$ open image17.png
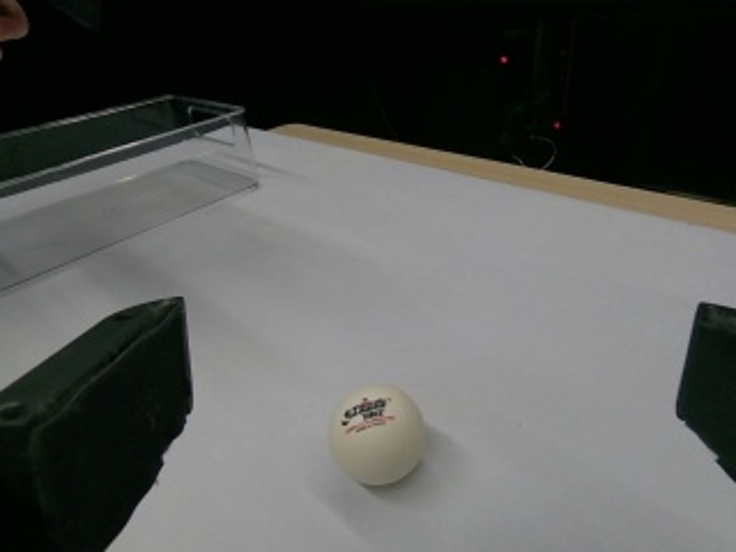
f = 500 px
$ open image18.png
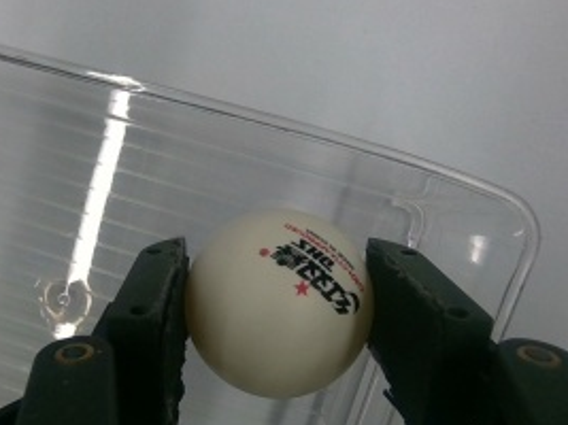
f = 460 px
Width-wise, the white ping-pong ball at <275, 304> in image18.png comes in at 1.3 in.
